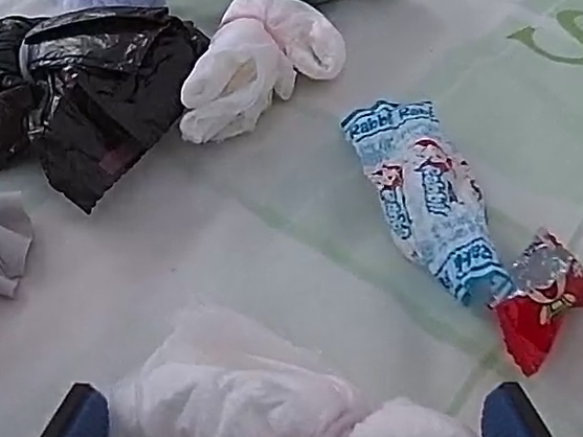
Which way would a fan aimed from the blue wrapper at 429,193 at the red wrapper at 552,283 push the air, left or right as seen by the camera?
Right

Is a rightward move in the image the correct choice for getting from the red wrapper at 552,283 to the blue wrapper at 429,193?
No

